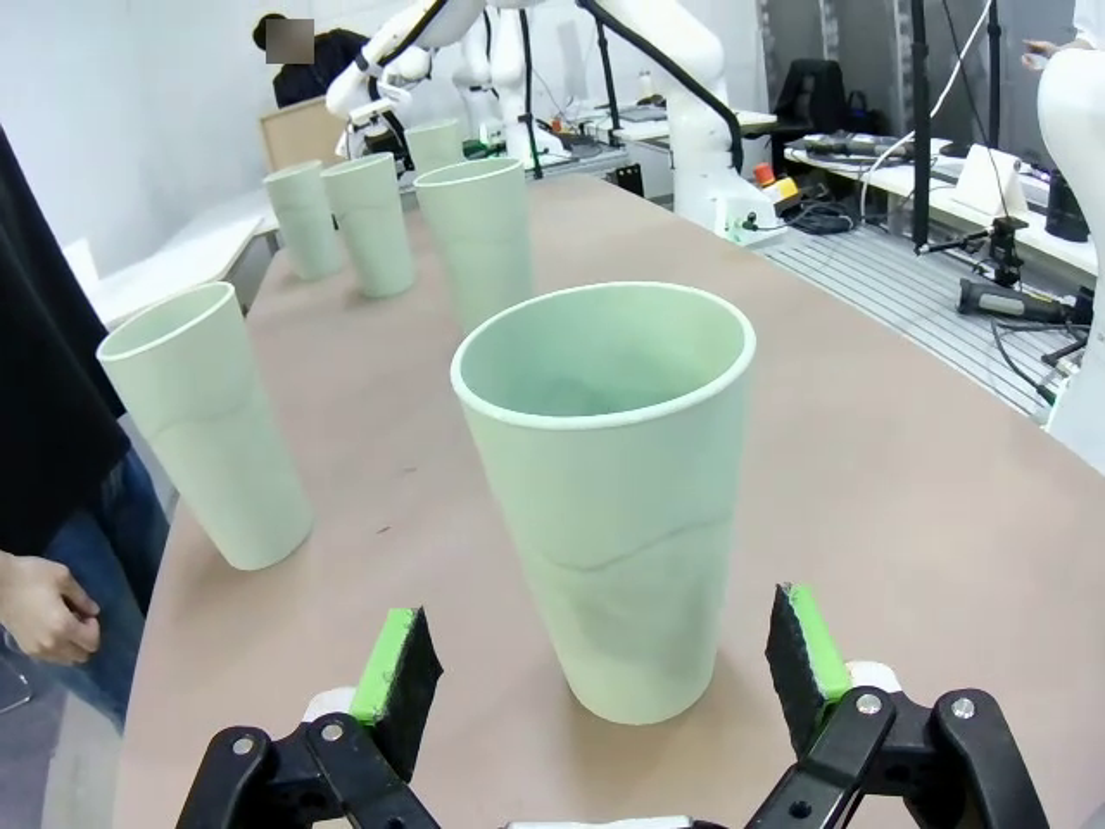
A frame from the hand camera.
1. how far away is the cup at pixel 605,392 from the camera in this shot
Roughly 22.8 cm from the viewpoint.
2. What would you say the width of the cup at pixel 605,392 is?
Around 7.1 cm, I'd say.
